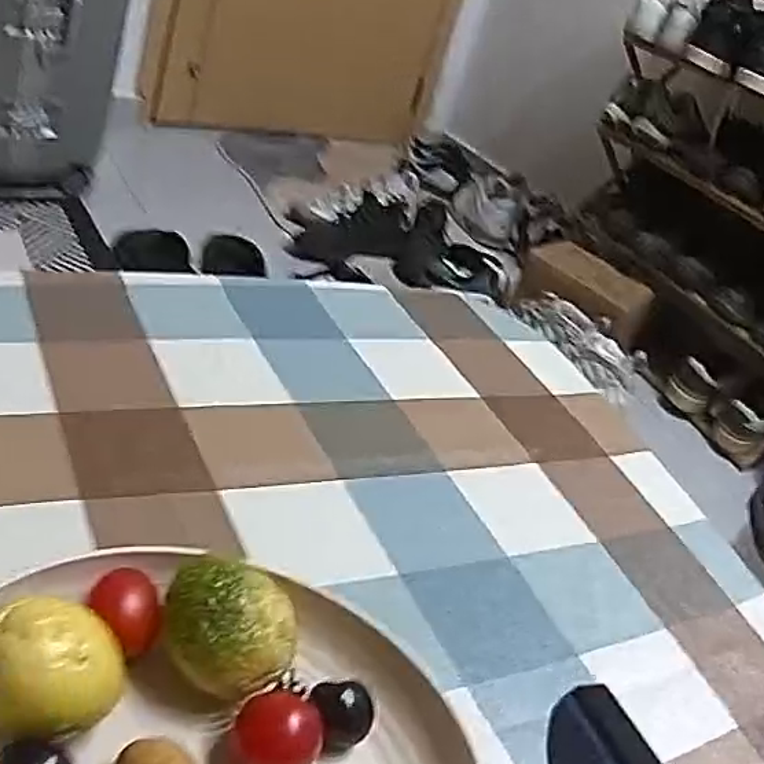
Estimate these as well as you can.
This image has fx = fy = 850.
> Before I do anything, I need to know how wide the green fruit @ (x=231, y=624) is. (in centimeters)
about 4.8 cm
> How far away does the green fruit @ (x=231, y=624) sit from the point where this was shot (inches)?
about 11.6 in
